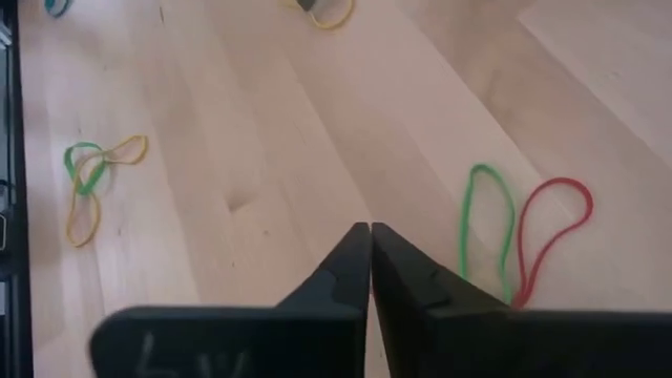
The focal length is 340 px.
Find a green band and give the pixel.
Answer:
(485, 227)

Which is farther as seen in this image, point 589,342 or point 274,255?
point 274,255

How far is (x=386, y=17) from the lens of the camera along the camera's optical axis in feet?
0.83

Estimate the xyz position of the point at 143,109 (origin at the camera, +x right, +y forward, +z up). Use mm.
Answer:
(-187, 332, 76)

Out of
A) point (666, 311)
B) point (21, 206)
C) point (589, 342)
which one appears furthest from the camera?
point (21, 206)

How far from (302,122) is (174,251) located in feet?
0.47

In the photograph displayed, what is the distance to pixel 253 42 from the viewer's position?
0.30 metres

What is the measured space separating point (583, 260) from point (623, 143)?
6.5 centimetres

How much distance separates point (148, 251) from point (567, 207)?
29.6cm

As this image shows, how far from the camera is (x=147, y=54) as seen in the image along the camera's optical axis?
1.163 feet

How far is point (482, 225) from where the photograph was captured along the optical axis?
0.621ft

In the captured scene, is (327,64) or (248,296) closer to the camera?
(248,296)

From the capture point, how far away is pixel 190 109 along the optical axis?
12.03 inches

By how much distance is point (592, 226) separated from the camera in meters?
0.17

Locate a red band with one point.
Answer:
(547, 231)

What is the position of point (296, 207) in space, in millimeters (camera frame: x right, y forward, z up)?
(-26, 237, -14)

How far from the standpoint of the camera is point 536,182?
18.5 centimetres

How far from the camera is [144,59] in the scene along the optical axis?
35.4 cm

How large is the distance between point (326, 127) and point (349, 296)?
19.5cm
